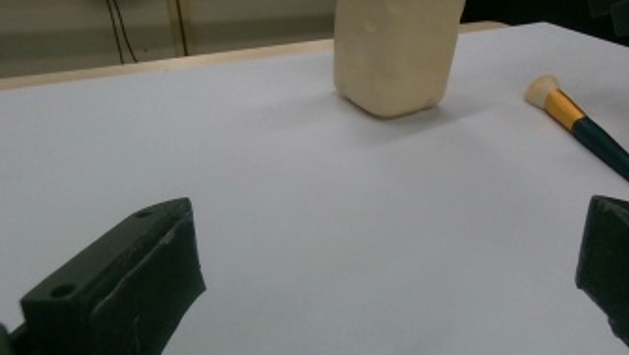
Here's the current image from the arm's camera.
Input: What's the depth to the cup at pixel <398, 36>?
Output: Somewhere near 11.5 inches.
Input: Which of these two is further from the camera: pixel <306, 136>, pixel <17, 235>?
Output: Looks like pixel <306, 136>.
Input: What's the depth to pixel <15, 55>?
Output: Maybe 48.7 inches.
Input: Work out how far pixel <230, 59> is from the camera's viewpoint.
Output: Looks like 19.9 inches.
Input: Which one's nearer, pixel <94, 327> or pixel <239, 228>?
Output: It looks like pixel <94, 327> is nearer.
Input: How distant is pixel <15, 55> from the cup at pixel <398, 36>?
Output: 52.5 inches
